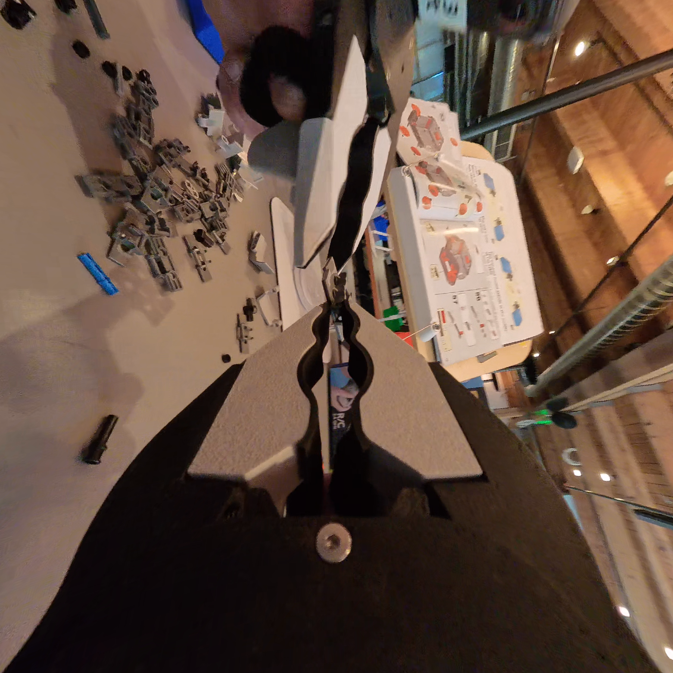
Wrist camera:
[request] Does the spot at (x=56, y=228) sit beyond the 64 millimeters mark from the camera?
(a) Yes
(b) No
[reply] a
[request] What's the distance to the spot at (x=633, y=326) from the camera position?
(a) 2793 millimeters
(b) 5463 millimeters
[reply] a
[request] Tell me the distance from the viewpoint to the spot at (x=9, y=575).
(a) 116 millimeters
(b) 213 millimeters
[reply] a
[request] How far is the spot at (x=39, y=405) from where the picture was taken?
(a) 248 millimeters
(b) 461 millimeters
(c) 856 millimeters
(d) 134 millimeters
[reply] d
